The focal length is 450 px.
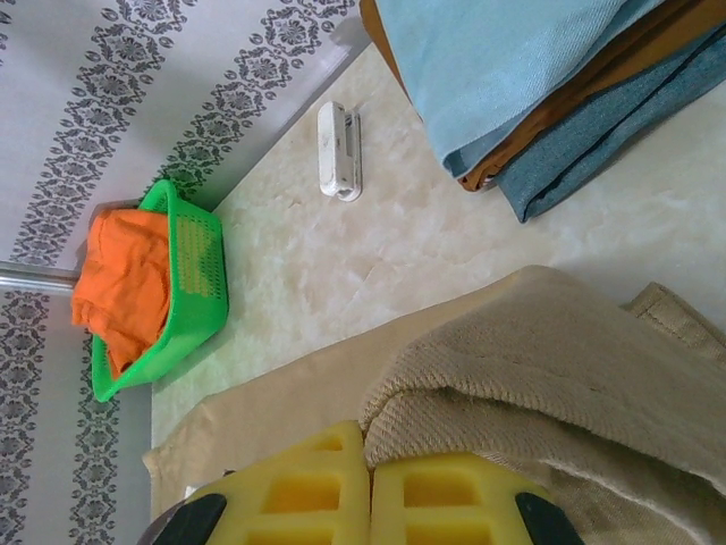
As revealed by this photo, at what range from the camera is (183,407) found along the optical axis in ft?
2.387

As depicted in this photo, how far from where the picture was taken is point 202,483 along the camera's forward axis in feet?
2.073

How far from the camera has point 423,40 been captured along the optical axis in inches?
12.64

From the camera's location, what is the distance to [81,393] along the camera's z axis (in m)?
0.833

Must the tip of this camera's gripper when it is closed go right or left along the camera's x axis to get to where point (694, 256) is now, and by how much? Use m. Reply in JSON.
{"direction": "right", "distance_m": 0.189}

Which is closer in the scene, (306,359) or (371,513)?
(371,513)

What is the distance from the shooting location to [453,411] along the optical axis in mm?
80

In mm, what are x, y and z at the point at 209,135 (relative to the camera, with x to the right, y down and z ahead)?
(-214, -197, 617)

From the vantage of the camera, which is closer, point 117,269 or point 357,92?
point 357,92

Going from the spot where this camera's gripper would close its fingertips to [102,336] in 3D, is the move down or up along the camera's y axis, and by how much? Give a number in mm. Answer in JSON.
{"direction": "down", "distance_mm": 72}

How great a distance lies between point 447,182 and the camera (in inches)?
15.45

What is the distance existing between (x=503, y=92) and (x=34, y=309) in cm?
92.6

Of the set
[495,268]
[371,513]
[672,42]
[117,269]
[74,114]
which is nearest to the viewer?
[371,513]

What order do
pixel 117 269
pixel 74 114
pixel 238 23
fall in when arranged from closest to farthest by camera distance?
pixel 238 23
pixel 74 114
pixel 117 269

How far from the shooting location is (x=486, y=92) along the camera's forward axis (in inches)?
10.40

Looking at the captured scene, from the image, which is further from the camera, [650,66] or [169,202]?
[169,202]

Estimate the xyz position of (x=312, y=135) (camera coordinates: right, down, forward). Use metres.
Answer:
(-0.064, -0.178, 0.561)

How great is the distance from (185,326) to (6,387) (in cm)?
43.2

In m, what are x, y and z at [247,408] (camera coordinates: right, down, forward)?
(-0.150, 0.169, 0.577)

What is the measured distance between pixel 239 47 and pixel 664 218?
0.456 meters

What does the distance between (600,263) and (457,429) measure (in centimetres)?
25.6

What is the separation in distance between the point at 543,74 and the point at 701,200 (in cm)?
11.8

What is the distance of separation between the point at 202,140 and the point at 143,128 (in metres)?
0.075

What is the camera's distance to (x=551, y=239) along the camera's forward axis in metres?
0.316

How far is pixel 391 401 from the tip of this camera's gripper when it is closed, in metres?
0.019

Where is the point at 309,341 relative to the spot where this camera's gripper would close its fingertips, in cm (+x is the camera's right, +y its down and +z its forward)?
(-6.2, 3.7, 41.2)

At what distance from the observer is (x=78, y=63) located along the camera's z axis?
19.13 inches
